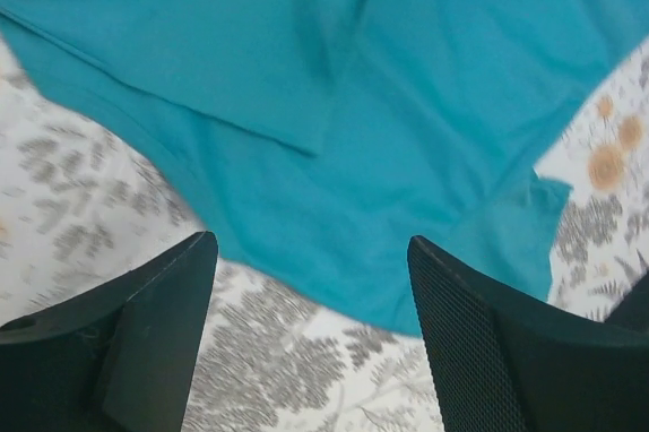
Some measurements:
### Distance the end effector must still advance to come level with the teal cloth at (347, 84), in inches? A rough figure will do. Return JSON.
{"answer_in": 7}

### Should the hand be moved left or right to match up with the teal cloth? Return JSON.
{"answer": "right"}

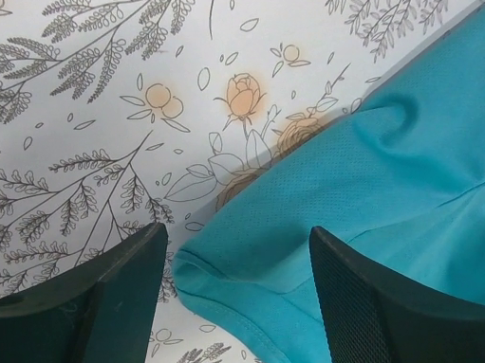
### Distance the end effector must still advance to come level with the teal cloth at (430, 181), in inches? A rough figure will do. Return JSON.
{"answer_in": 2}

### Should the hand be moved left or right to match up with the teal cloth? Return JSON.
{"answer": "right"}

